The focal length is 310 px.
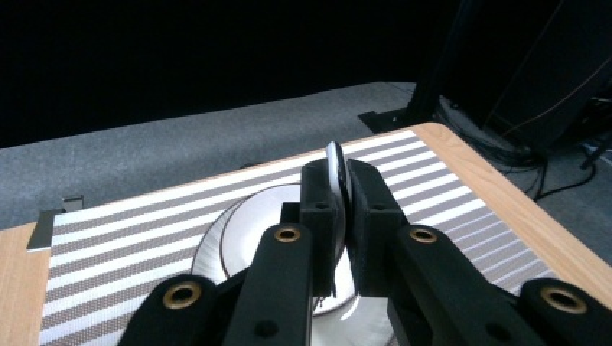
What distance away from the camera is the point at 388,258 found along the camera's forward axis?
0.075m

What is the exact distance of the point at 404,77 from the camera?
148.8cm

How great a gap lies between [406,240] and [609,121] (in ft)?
5.964

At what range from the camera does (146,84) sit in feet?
3.480

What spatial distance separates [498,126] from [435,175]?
1.080 m

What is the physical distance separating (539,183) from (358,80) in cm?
87.7

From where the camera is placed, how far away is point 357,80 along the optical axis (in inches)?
55.44

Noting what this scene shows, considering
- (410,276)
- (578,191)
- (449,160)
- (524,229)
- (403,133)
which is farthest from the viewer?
(578,191)

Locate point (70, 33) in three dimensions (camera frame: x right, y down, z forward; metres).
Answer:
(-0.663, -0.391, 0.876)

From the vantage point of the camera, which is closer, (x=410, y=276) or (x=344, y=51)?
(x=410, y=276)

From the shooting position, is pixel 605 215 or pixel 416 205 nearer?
pixel 416 205

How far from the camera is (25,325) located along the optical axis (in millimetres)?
251

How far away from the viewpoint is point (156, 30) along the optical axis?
3.115 ft

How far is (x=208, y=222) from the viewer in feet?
1.082

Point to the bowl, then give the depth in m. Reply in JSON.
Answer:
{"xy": [246, 231], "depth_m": 0.258}

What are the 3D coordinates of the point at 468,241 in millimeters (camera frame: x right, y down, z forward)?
(174, 74, 333)

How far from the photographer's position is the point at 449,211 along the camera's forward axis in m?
0.361

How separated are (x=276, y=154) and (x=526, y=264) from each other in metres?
1.088
